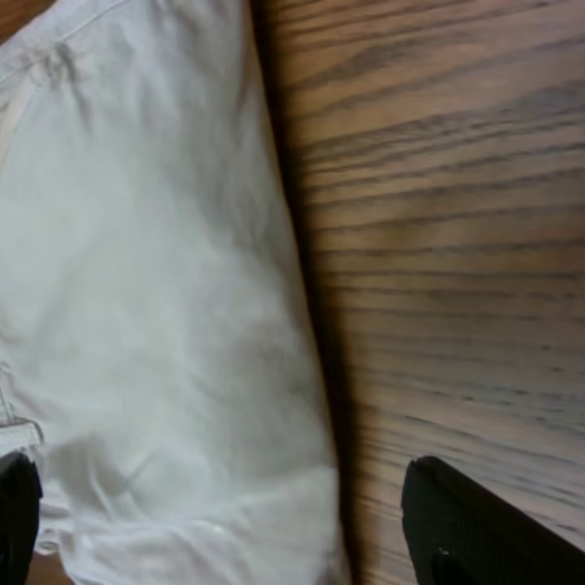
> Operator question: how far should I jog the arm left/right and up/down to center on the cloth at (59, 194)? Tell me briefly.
Slide 6.7 centimeters to the left and 1.7 centimeters up.
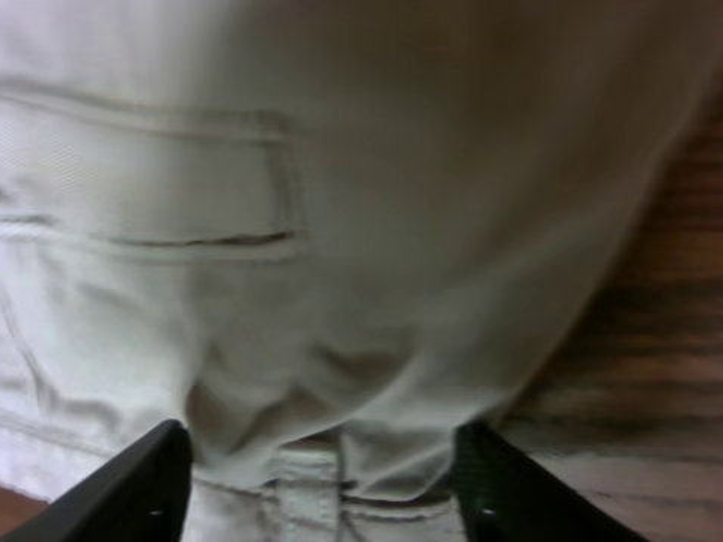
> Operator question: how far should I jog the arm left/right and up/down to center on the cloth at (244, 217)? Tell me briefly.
Slide 1.5 centimeters to the left and 4.0 centimeters up.
